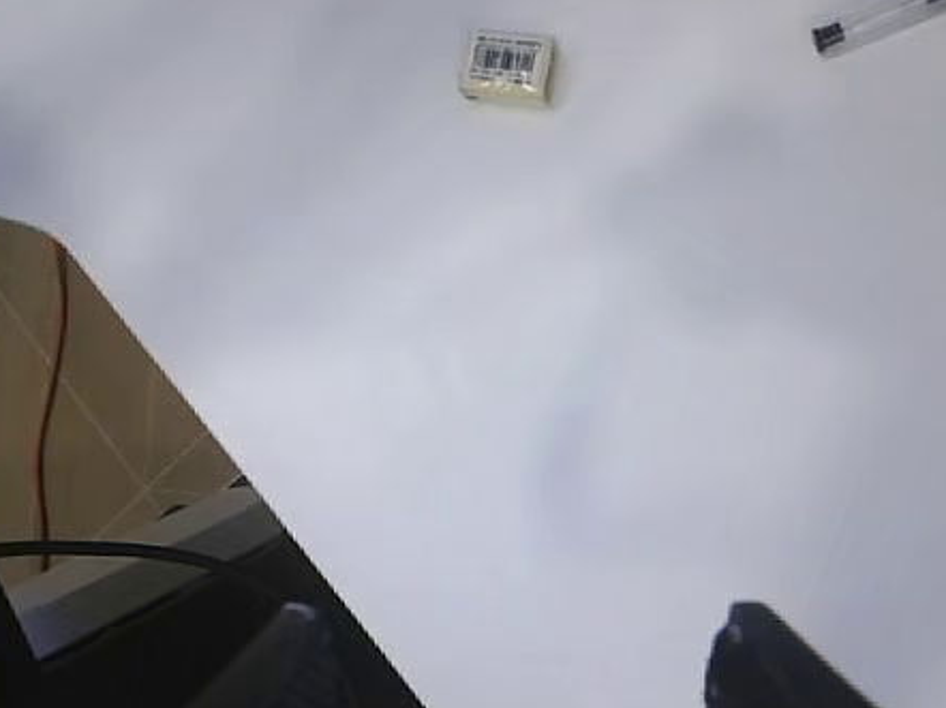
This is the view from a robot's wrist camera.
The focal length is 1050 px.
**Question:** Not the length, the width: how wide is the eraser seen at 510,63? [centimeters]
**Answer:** 3.2 centimeters

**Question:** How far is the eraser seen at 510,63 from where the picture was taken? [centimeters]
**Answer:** 37.7 centimeters

